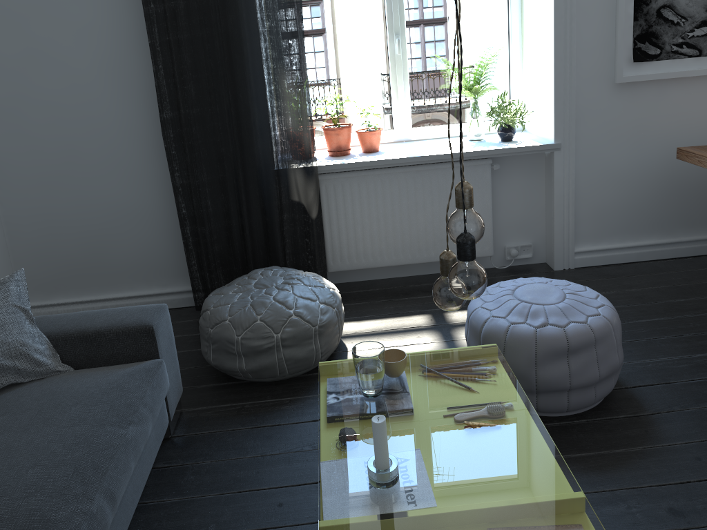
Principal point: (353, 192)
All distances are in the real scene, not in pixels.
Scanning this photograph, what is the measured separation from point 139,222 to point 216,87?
919 mm

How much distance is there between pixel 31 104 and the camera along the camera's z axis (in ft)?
10.6

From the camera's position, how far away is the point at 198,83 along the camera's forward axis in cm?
312

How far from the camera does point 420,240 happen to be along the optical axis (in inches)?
141

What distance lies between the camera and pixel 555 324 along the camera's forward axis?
2231 millimetres

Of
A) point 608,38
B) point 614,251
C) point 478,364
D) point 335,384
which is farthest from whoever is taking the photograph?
point 335,384

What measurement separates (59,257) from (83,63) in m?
1.10

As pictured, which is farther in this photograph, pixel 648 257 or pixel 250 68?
pixel 648 257

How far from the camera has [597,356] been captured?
7.26 feet

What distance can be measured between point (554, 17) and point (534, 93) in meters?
0.53

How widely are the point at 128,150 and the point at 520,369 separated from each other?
2326 mm

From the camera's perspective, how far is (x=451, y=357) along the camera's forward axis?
10.3 meters

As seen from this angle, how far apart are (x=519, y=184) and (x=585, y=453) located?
181 cm

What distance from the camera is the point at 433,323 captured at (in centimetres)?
309

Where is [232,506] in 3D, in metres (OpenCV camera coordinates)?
(-0.39, 1.02, 1.97)

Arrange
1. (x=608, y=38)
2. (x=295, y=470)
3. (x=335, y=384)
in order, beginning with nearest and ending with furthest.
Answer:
(x=295, y=470) → (x=608, y=38) → (x=335, y=384)

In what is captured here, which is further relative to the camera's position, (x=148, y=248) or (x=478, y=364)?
(x=478, y=364)

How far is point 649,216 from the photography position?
3591mm

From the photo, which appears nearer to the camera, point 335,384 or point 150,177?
point 150,177

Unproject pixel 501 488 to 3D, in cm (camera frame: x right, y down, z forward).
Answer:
(229, 457, 939)

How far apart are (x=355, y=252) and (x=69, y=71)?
1.85m

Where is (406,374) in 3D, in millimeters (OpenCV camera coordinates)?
(934, 3218, 10756)

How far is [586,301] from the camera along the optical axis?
2380mm
